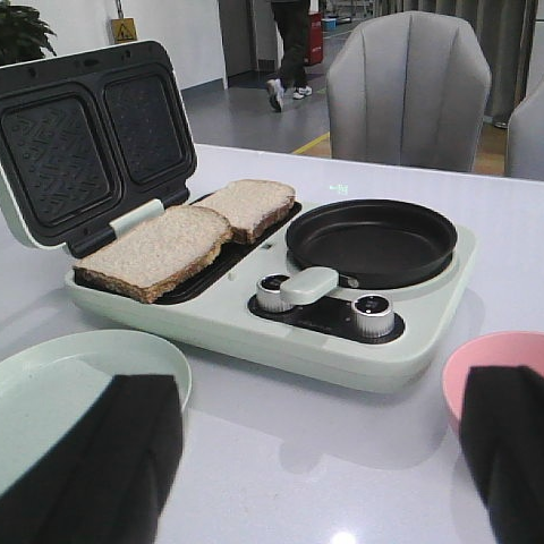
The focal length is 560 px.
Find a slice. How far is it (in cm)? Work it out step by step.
Pixel: (171, 246)
Edges: (105, 287), (222, 216)
Size in the image = √((222 - 105)² + (287 - 216)²) = 137 px
True size ≈ 13.3 cm
Distance from the camera = focal length × true size / size in the image = 560 × 13.3 / 137 = 54.4 cm
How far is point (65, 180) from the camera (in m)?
0.550
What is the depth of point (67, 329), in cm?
55.6
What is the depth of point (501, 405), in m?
0.093
